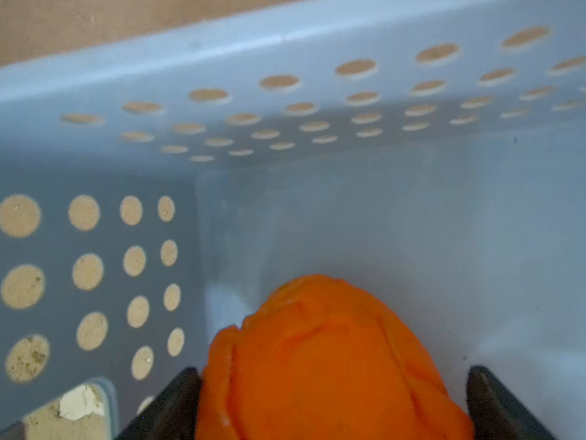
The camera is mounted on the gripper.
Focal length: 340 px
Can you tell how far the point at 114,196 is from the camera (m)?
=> Roughly 0.107 meters.
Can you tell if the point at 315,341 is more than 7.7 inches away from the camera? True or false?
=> false
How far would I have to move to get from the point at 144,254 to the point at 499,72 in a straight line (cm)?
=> Somewhere around 11.3 centimeters.
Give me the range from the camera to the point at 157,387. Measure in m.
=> That's 0.120 meters.
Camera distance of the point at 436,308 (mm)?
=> The depth is 125 millimeters.
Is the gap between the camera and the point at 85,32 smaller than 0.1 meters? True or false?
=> false
